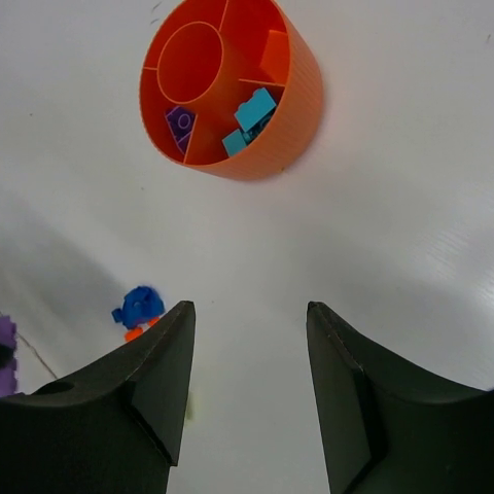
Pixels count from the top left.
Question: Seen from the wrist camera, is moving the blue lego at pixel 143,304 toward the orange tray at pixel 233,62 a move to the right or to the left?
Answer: Right

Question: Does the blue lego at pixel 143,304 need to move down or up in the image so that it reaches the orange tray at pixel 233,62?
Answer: Up

